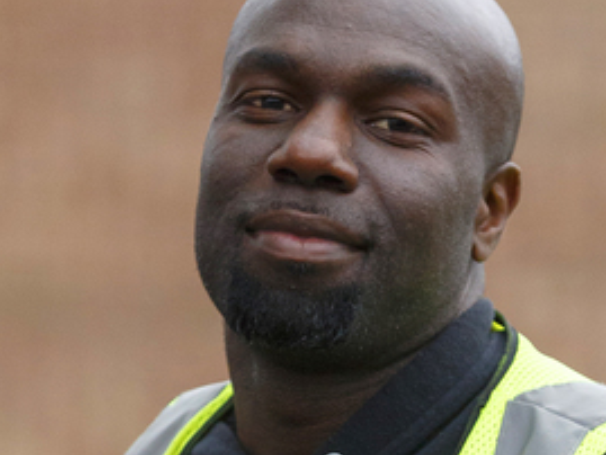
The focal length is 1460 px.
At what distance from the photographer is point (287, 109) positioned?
2.17 meters

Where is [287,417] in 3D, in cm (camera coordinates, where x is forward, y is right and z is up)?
(221, -2, -29)

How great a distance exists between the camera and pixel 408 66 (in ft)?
6.95

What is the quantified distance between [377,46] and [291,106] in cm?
16

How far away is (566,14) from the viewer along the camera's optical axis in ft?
32.4

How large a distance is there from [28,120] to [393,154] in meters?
7.13

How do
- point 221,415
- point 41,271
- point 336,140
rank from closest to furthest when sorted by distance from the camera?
1. point 336,140
2. point 221,415
3. point 41,271

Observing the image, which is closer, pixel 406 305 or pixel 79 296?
pixel 406 305

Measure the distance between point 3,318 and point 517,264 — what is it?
3.40 metres

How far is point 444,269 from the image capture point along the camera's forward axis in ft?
7.10

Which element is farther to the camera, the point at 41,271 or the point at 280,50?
the point at 41,271

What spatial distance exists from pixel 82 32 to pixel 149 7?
0.46 meters

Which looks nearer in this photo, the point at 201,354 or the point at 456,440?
the point at 456,440

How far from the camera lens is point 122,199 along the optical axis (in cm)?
913

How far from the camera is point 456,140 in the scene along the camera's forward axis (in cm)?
215

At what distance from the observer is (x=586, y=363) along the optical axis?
9.87 m

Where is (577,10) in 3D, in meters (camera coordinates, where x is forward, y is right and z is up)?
(9.87, 1.86, 1.47)

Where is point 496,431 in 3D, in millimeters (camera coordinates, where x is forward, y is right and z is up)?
(2001, 267, -281)

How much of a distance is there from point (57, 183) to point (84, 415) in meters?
1.44

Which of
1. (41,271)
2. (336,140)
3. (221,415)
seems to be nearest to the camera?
(336,140)

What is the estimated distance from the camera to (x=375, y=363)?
85.0 inches

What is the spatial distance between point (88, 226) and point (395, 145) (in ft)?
23.3

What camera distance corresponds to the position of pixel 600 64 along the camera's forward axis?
9.91 m
